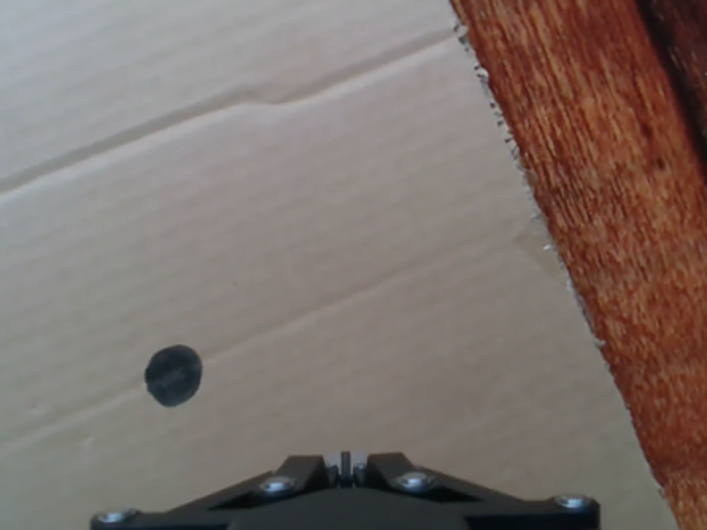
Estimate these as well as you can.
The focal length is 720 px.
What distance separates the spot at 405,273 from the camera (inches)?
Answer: 11.0 inches
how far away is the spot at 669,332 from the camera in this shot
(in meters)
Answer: 0.296 meters
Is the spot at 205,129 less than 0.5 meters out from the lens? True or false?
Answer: True
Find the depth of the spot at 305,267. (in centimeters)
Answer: 27.6 centimeters
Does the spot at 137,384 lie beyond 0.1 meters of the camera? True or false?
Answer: True
